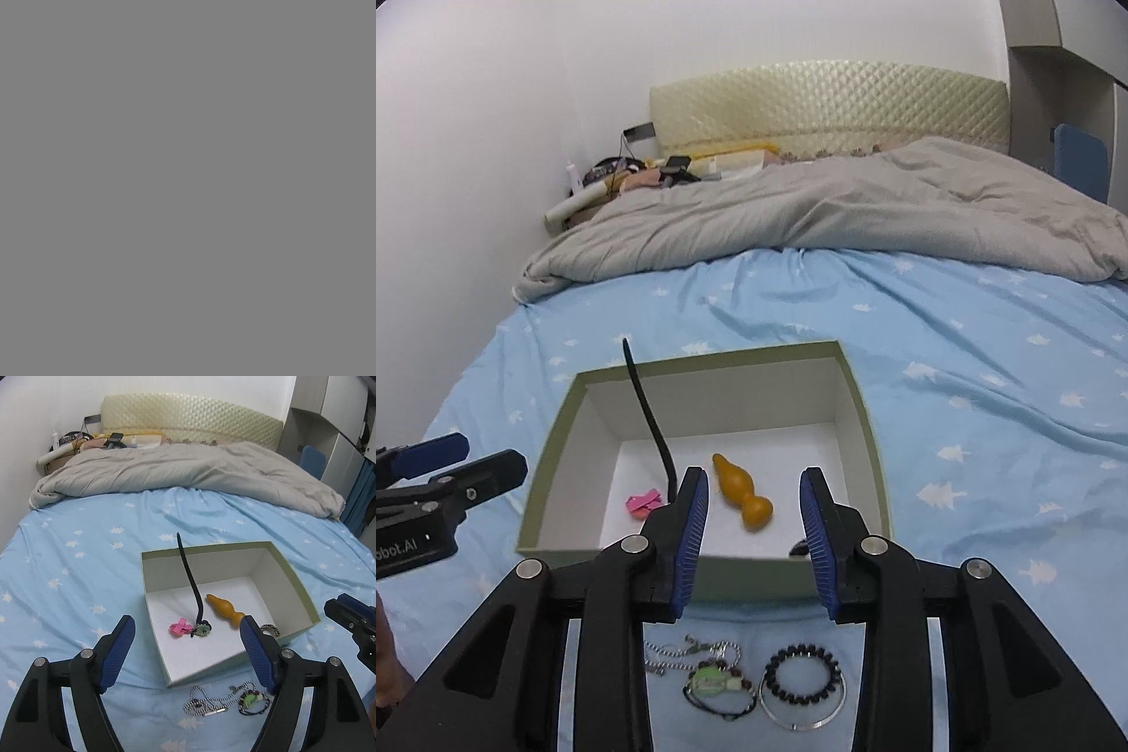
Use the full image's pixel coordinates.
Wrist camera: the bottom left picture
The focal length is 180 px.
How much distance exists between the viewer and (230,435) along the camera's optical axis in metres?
1.35

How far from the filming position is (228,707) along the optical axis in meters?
0.20

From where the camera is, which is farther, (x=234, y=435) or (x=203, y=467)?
(x=234, y=435)

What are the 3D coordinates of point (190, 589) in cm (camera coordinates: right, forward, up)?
(0.6, 34.5, -5.0)

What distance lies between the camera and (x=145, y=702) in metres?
0.20

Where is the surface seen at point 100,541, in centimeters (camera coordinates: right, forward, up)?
(-21.7, 40.3, 5.7)

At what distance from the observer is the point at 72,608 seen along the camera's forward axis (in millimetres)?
276

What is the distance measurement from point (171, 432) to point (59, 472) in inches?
46.37

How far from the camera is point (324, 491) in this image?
0.76 m

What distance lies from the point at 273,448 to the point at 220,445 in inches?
31.74

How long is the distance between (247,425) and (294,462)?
69.3cm

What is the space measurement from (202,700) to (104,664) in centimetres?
22.4

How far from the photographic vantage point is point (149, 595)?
12.77 inches

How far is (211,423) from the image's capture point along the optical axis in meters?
1.25

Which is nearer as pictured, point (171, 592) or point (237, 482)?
point (171, 592)

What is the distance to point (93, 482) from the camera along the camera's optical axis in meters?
0.53

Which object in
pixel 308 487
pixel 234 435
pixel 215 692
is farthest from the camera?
pixel 234 435
